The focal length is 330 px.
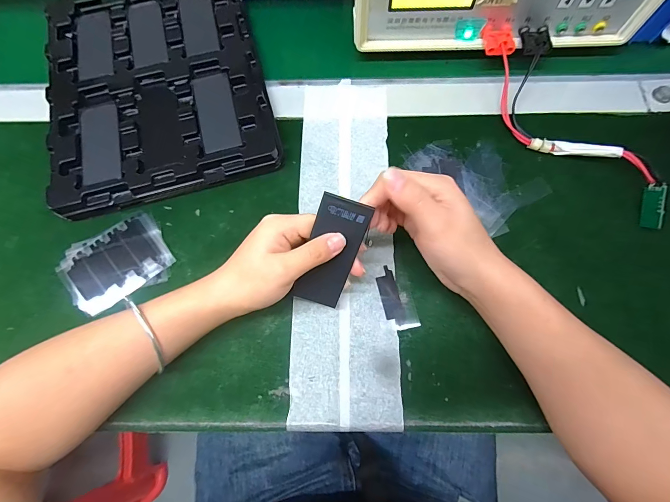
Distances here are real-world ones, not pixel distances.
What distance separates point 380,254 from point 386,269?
15 mm

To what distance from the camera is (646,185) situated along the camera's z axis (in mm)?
301

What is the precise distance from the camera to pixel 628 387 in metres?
0.210

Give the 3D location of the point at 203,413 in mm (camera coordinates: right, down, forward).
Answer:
(-107, 133, 272)

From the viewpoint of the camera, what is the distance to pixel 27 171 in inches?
13.15

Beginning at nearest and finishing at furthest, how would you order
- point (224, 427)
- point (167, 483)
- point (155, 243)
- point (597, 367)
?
point (597, 367), point (224, 427), point (155, 243), point (167, 483)

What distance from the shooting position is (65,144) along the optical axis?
0.328 meters

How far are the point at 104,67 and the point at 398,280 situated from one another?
38.2 centimetres

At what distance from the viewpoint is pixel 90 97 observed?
13.58 inches

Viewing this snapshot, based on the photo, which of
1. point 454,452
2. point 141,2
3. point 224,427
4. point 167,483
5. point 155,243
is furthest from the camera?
point 167,483

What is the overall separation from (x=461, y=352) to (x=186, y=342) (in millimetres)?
222

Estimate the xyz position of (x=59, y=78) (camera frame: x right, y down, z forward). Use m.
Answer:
(-0.292, -0.183, 0.353)

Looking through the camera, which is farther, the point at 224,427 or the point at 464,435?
the point at 464,435

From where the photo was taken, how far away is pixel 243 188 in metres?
0.332

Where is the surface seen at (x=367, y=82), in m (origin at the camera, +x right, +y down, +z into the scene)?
(0.036, -0.186, 0.368)

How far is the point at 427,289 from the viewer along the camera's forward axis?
29.9 centimetres

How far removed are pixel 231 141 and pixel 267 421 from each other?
0.835 ft

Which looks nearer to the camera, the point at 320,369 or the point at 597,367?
the point at 597,367

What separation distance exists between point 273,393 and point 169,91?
31.7cm

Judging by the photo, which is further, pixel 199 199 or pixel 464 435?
pixel 464 435

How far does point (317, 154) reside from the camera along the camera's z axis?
343mm

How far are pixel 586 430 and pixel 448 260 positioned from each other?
0.150 metres

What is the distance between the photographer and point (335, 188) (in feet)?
1.090
